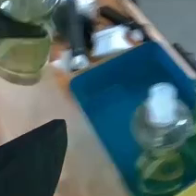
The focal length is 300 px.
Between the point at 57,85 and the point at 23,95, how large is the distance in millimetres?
66

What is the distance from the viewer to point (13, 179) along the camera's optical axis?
0.08 metres

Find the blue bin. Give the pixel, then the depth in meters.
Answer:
[116,112], 0.554 meters

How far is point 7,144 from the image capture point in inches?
3.46

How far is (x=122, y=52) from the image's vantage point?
0.54m

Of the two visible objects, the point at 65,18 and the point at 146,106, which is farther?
the point at 65,18

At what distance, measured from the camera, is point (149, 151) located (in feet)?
1.06

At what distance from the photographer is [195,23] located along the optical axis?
180.7 cm

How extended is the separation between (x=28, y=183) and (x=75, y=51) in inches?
19.23

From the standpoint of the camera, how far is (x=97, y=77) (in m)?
0.55

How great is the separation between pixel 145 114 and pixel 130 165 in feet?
0.70

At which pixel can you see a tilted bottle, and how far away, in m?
[21,14], 0.269 m

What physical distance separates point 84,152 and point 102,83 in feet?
0.42

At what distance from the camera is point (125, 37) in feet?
1.80

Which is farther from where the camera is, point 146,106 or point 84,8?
point 84,8

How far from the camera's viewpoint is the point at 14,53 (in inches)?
12.22

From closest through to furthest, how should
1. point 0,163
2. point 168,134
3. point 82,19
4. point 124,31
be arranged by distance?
point 0,163
point 168,134
point 124,31
point 82,19

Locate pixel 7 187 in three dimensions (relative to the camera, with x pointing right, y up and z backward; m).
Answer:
(-0.020, -0.020, -0.075)

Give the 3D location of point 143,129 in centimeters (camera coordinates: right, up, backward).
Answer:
(4.7, -3.1, -30.1)
